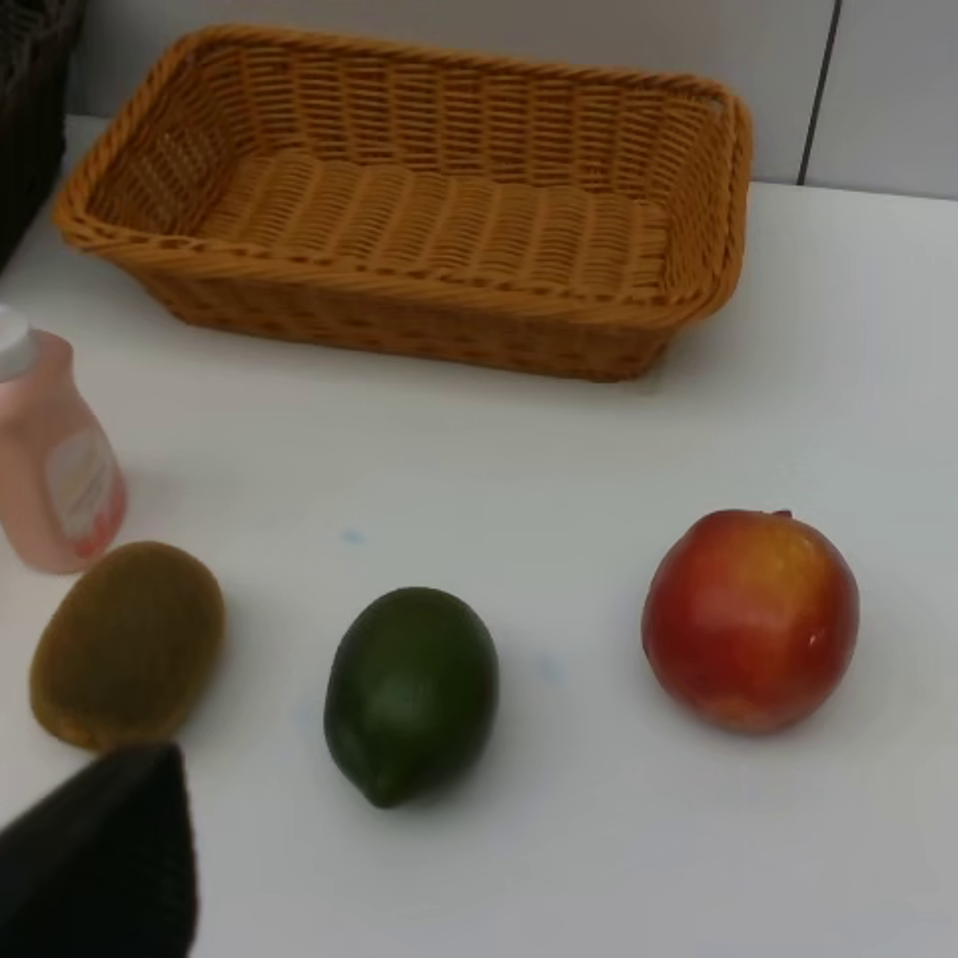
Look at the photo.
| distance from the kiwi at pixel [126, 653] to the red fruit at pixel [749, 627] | 8in |
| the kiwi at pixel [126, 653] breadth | 2in |
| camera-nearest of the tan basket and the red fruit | the red fruit |
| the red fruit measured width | 3in |
